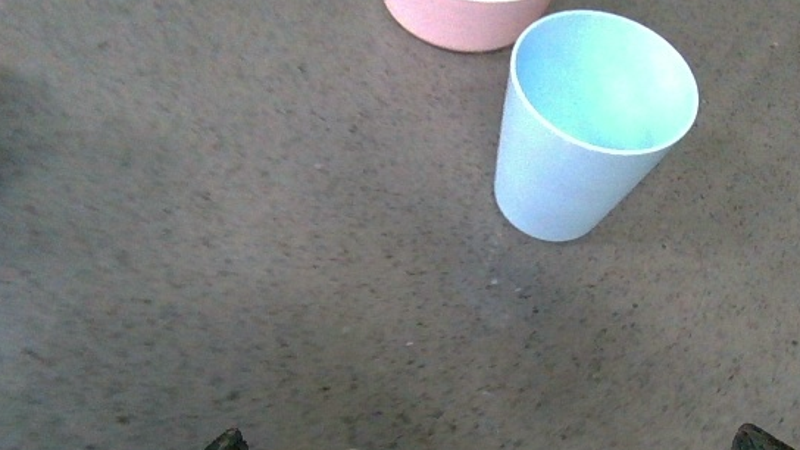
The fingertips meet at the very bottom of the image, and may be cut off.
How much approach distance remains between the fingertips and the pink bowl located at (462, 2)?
26.7 centimetres

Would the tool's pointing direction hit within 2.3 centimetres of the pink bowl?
no

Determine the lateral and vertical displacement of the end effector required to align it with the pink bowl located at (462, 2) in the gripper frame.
right by 0.3 centimetres, then up by 5.7 centimetres

